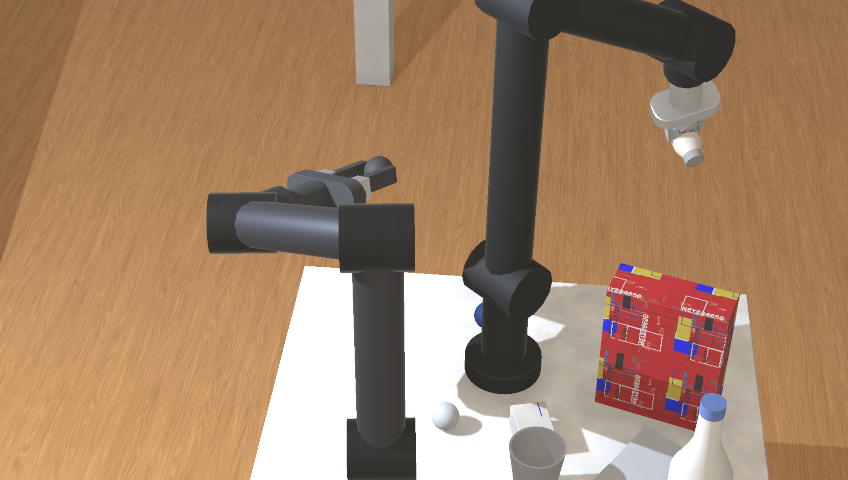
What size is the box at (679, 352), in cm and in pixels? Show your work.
Real span ~ 17.4 cm
Edges: (602, 332), (726, 364)
Span in pixels = sqrt((726 - 602)**2 + (364 - 332)**2) = 128 px
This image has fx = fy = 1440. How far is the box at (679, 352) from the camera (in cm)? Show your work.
Depth = focal length * real span / span in pixels = 1440 * 17.4 / 128 = 195.7 cm
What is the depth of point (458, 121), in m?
3.88
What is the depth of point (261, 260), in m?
3.42
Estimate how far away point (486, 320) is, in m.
2.06
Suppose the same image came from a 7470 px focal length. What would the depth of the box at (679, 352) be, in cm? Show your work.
Depth = focal length * real span / span in pixels = 7470 * 17.4 / 128 = 1015.5 cm
